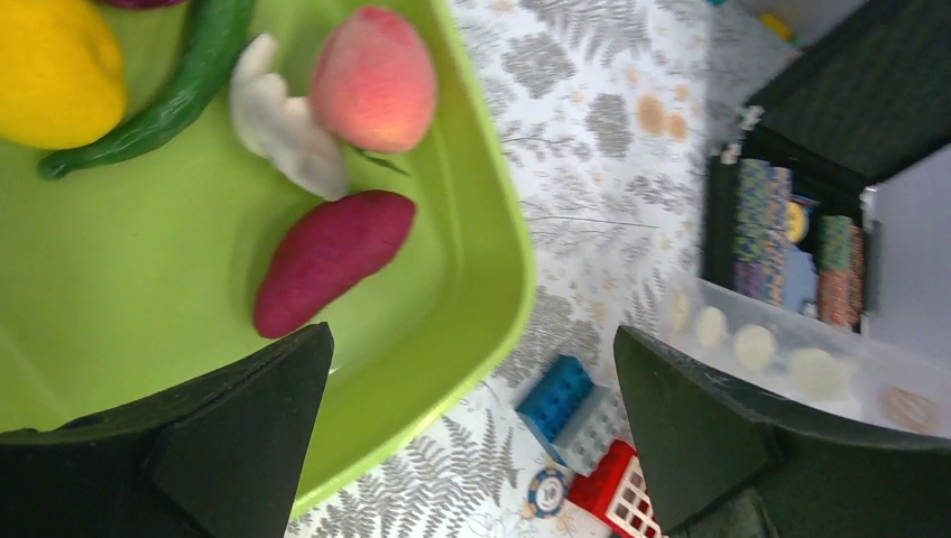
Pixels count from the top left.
**If the camera image were accidentally flipped horizontally once, which side of the gripper would the red fruit at pixel (341, 243) be on, left or right?
A: right
B: left**
A: right

**Would a small move of the gripper to the camera's left take it farther from the pink peach at pixel (371, 95)?
A: yes
B: no**
B: no

**Which side of the yellow lemon at pixel (64, 94) is the pink peach at pixel (371, 95) on, right or left?
A: right
B: left**
A: right

**If you average the pixel positions of the yellow lemon at pixel (64, 94) and the red fruit at pixel (341, 243), is the result to the left or right of the red fruit at pixel (341, 243)?
A: left
B: right**
A: left

